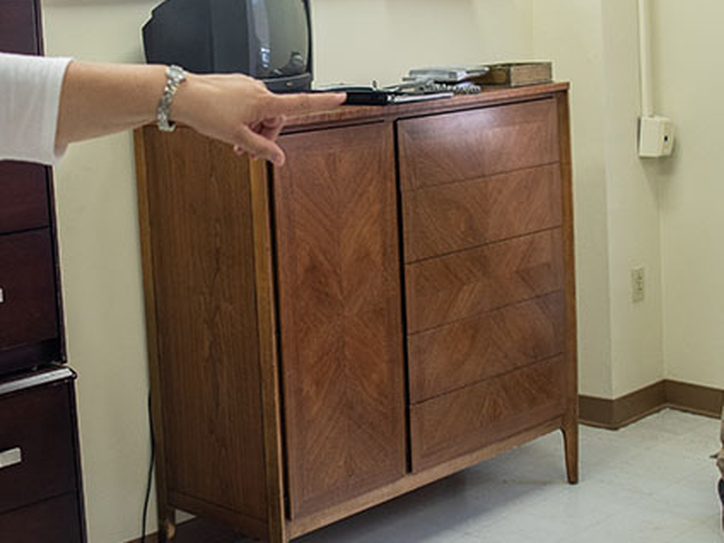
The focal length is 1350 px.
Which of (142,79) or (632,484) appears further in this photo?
(632,484)

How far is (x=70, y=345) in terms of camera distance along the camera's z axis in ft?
10.9

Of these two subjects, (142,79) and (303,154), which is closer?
(142,79)

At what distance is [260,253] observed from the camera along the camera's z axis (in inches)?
123

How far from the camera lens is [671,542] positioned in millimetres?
3578

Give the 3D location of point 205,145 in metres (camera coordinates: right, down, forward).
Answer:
(-0.38, -0.30, 3.22)

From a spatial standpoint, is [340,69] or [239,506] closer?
[239,506]

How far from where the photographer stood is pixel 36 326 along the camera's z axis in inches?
103

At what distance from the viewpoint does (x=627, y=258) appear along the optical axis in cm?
452

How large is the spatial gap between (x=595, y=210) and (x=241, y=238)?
1672 mm

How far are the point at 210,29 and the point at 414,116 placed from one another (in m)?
0.58

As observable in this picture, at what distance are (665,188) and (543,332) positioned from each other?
96 cm

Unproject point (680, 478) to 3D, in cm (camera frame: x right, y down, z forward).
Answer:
(93, 61, 405)

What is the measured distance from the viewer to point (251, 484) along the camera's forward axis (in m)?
3.25

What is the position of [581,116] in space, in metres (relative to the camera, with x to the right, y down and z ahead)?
(0.71, -0.50, 4.44)

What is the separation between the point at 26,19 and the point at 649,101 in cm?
257

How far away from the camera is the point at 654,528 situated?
3676 millimetres

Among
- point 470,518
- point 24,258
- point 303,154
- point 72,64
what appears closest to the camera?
point 72,64

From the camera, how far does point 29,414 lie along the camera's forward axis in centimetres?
259

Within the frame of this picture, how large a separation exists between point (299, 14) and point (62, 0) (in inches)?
23.5

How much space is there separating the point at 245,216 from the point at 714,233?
1980 mm

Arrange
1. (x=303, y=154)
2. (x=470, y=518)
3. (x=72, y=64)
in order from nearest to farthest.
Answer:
(x=72, y=64) → (x=303, y=154) → (x=470, y=518)

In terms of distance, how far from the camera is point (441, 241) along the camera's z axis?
140 inches
